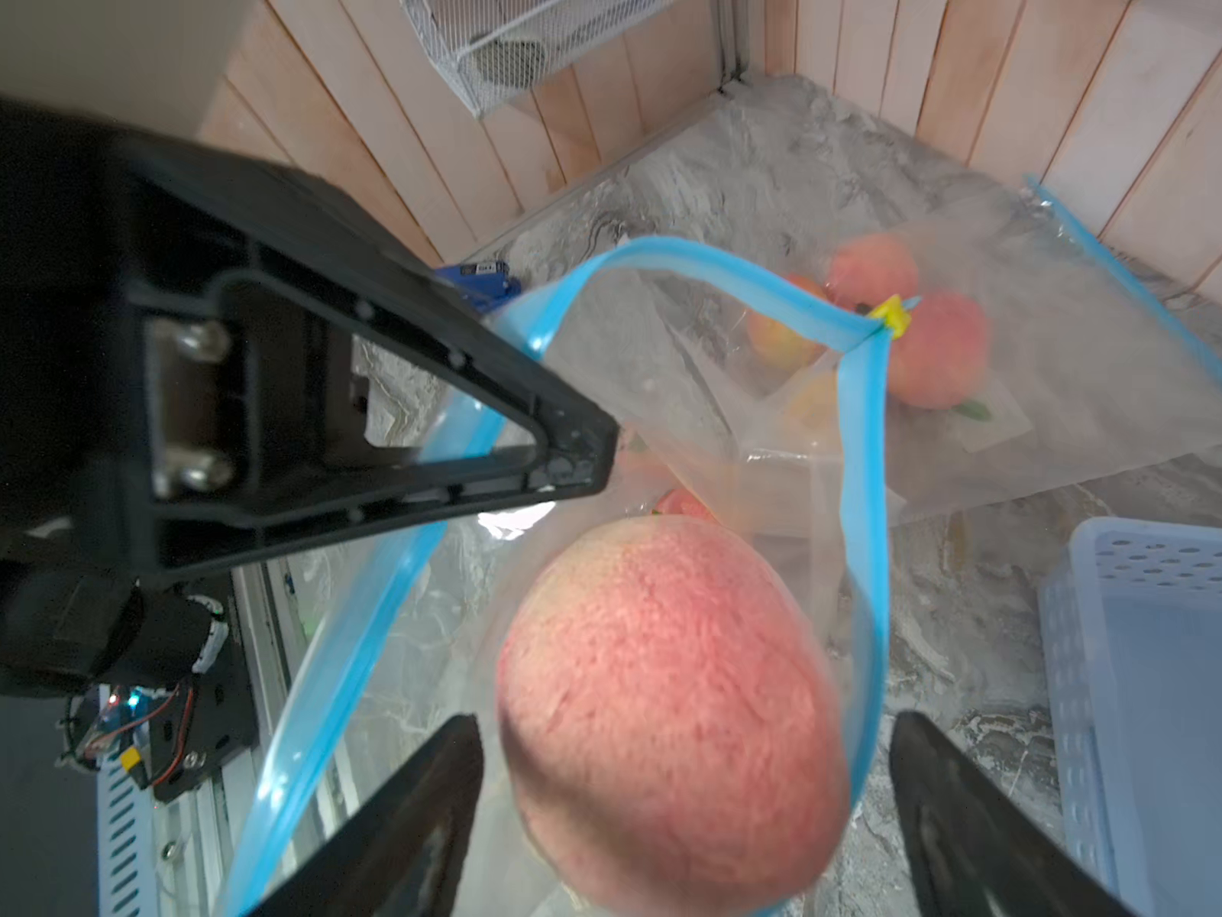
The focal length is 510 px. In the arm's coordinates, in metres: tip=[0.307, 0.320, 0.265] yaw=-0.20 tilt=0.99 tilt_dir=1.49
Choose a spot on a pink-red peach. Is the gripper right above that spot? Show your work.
Pink-red peach: at (666, 714)
Spot straight below the gripper: (690, 744)
Gap right in the image ≈ -0.001 m
Gap up in the image ≈ 0.003 m
Image right, in the arm's axes = (cos(yaw), sin(yaw)) = (cos(-0.20), sin(-0.20)) = (0.980, -0.199)
Image up, in the arm's axes = (-sin(yaw), cos(yaw)) = (0.199, 0.980)
Move = gap right · image right + gap up · image up = -0.001 · (0.980, -0.199) + 0.003 · (0.199, 0.980) = (0.000, 0.003) m
New position = tip + move = (0.307, 0.320) + (0.000, 0.003) = (0.307, 0.323) m
Length of the move = √(0.000² + 0.003²) = 0.003 m
Lined up (within 0.02 m)? 0.003 < 0.02, so yes
